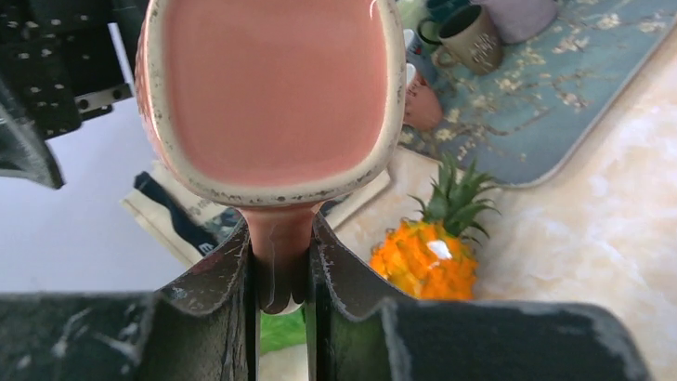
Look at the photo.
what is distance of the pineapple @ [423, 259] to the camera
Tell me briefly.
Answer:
35.9 cm or so.
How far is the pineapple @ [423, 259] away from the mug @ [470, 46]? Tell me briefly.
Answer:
Roughly 32.4 cm in a straight line.
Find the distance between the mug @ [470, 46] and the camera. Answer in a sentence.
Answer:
That's 53.8 cm.
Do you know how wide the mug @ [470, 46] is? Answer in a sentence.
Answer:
I'd estimate 8.3 cm.
